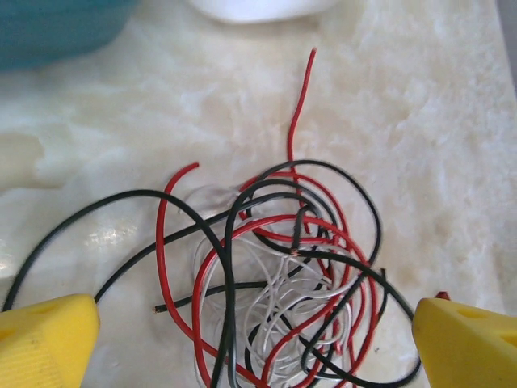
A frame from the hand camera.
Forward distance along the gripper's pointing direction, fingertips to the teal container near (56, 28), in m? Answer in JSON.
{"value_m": 0.046}
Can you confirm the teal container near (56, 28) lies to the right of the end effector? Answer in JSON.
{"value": false}
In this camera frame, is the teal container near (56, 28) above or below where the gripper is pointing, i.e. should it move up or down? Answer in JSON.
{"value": "up"}
